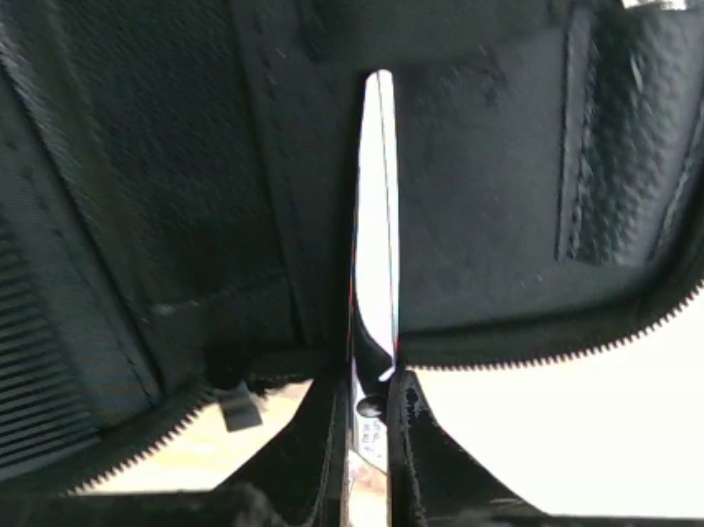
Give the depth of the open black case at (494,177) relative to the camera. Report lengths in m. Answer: 0.120 meters
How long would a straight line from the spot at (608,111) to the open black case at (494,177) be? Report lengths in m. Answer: 0.022 meters
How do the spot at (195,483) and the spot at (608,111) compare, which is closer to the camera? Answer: the spot at (608,111)
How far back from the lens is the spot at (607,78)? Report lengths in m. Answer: 0.108 meters
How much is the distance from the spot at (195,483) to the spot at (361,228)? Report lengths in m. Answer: 0.097 meters
